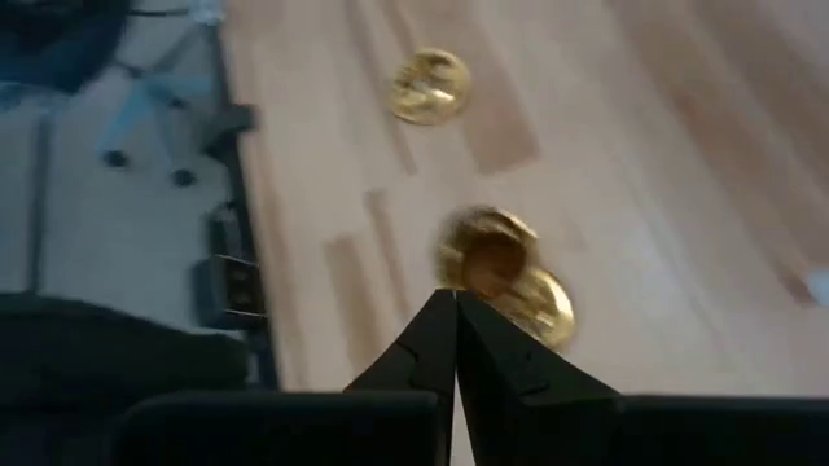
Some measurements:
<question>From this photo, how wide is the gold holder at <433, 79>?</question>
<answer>6.1 cm wide.</answer>
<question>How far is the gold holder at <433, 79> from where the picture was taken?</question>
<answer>Close to 33.5 cm.</answer>
